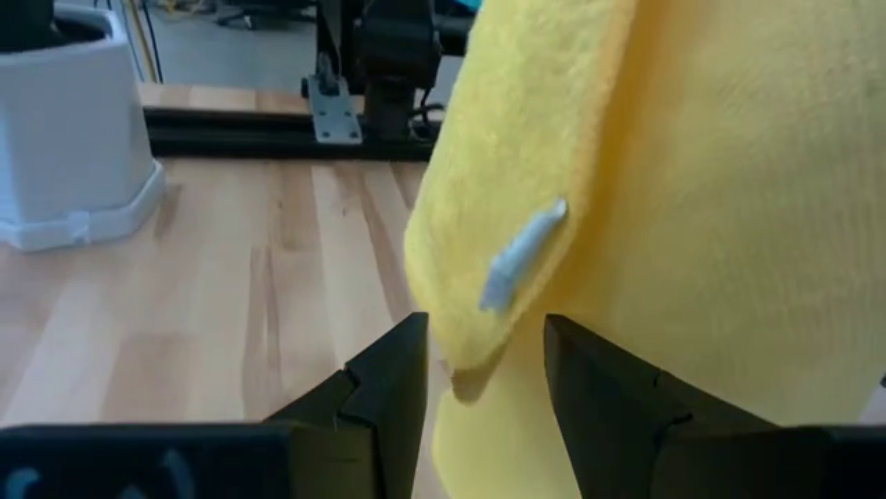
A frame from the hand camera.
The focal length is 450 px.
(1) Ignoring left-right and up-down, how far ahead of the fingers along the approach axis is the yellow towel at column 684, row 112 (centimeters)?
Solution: 0.6cm
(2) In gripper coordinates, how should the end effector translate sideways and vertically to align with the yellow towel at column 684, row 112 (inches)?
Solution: right by 1.7in, up by 2.0in
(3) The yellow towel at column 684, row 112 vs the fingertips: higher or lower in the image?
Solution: higher
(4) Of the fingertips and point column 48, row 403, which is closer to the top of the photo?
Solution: the fingertips
